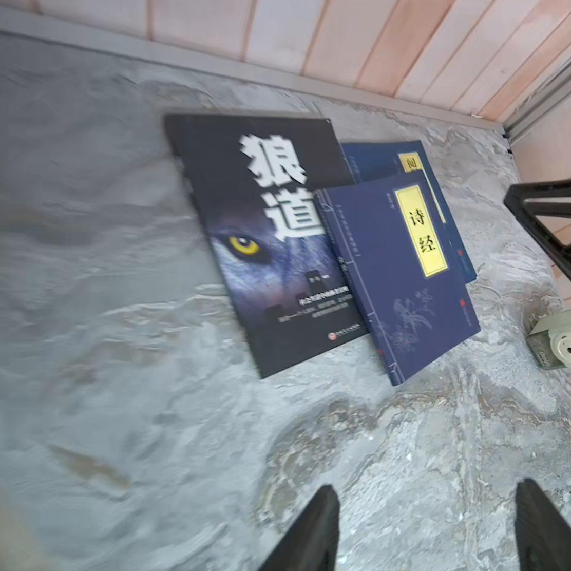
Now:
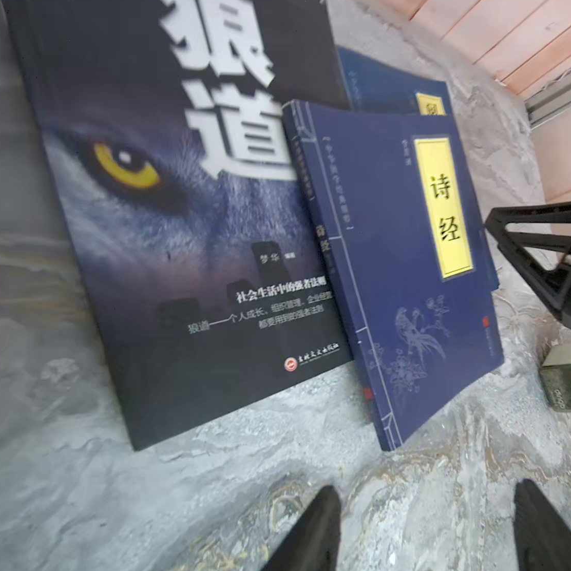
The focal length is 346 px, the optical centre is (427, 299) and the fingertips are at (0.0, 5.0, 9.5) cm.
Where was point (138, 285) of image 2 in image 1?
[255, 300]
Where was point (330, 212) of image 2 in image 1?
[345, 248]
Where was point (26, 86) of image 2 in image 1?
[201, 217]
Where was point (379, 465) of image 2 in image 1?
[395, 400]
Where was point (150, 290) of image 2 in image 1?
[261, 302]
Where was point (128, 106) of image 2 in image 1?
[240, 215]
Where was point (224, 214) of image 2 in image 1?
[289, 259]
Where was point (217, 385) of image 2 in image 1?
[296, 348]
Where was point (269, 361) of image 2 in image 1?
[320, 335]
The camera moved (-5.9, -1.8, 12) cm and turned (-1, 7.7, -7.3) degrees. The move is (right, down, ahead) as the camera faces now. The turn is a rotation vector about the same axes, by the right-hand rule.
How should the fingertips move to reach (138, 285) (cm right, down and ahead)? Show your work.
Match in image 1: (255, 300)
Lens distortion: small
With the camera's turn undone = (255, 300) rotated by (1, -7.7, 7.3) degrees = (194, 267)
Disparity in x = 194 - 138 = 56 px
Pixels from centre = 194 - 427 = -233 px
Depth = (focal length · move right - pixels from centre · move ahead) / disparity = (346 · (-5.9) - (-233) · 12) / 56 = (-2041.4 - (-2796)) / 56 = 754.6 / 56 = 13.5 cm
Right of the camera = (x - centre x) · depth / focal length = (138 - 427) · 13.5 / 346 = -11.3 cm
Down from the camera = (y - centre y) · depth / focal length = (285 - 299) · 13.5 / 346 = -0.5 cm
From the fingertips = (right, down, depth) - fingertips = (-11.3, -0.5, 13.5) - (0.0, 5.0, 9.5) = (-11.3, -5.5, 4.0) cm
Is that point where the fingertips would close? no
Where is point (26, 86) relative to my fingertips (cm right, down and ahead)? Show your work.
Match in image 1: (201, 217)
Lens distortion: small
With the camera's turn undone = (201, 217) rotated by (1, -7.7, 7.3) degrees = (141, 167)
Disparity in x = 141 - 26 = 115 px
Pixels from centre = 141 - 427 = -286 px
Depth = (focal length · move right - pixels from centre · move ahead) / disparity = (346 · (-5.9) - (-286) · 12) / 115 = (-2041.4 - (-3432)) / 115 = 1390.6 / 115 = 12.1 cm
Right of the camera ≈ -14.1 cm
Down from the camera ≈ -7.1 cm
From the fingertips = (right, down, depth) - fingertips = (-14.1, -7.1, 12.1) - (0.0, 5.0, 9.5) = (-14.1, -12.1, 2.6) cm
Is that point where the fingertips would close? no
